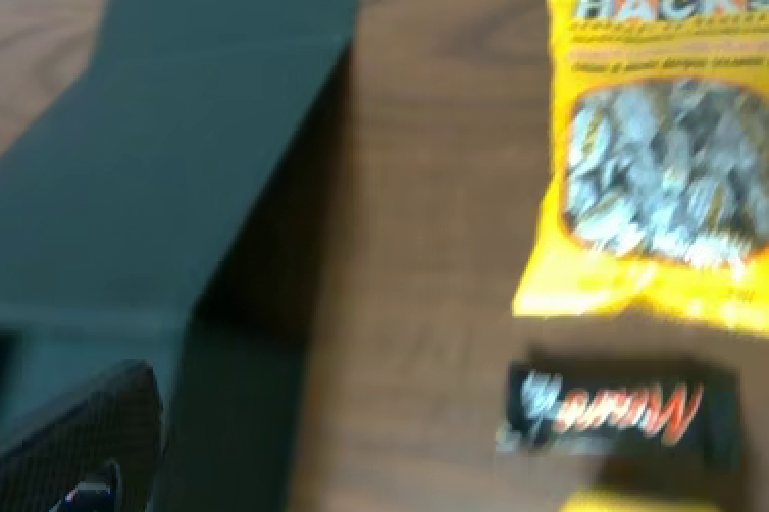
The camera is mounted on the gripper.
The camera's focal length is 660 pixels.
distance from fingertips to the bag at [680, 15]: 227 millimetres.
